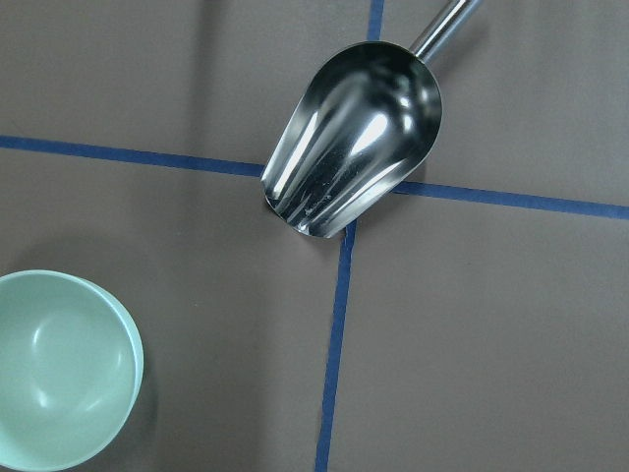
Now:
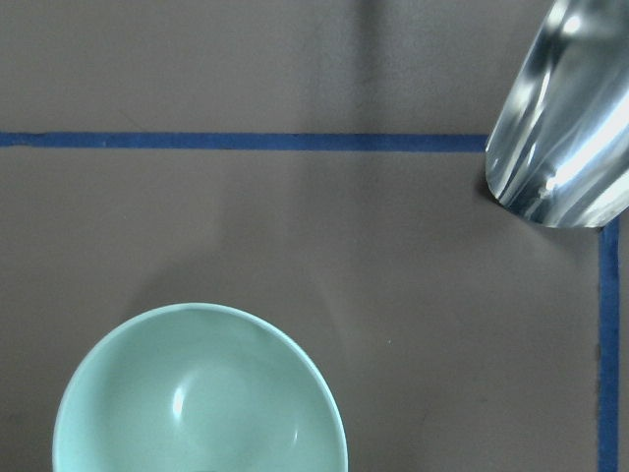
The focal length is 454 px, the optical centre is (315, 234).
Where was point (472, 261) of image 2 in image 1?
[257, 253]
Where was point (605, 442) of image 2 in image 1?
[330, 379]
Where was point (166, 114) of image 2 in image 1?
[45, 125]
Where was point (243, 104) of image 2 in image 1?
[104, 124]
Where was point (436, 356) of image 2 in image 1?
[227, 316]
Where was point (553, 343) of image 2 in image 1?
[304, 312]
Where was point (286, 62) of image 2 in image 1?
[139, 96]
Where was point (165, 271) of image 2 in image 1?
[38, 244]
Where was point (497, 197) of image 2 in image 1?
[274, 210]
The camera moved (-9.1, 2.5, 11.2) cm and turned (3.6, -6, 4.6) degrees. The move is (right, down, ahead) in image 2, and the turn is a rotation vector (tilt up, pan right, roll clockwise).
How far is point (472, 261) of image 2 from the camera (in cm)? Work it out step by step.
Same point in image 1: (257, 253)
Lens distortion: small
Without the rotation = (257, 253) rotated by (-3.6, 6, -4.6) degrees = (307, 284)
Shift in x = 307 - 472 = -165 px
Pixels from centre = 307 - 315 = -8 px
Depth = (focal length × move right - pixels from centre × move ahead) / shift = (454 × (-9.1) - (-8) × 11.2) / (-165) = (-4131.4 - (-89.6)) / (-165) = -4041.8 / (-165) = 24.5 cm
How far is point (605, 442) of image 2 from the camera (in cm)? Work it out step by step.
Same point in image 1: (330, 379)
Lens distortion: small
Without the rotation = (330, 379) rotated by (-3.6, 6, -4.6) degrees = (392, 409)
Shift in x = 392 - 605 = -213 px
Pixels from centre = 392 - 315 = 77 px
Depth = (focal length × move right - pixels from centre × move ahead) / shift = (454 × (-9.1) - 77 × 11.2) / (-213) = (-4131.4 - 862.4) / (-213) = -4993.8 / (-213) = 23.4 cm
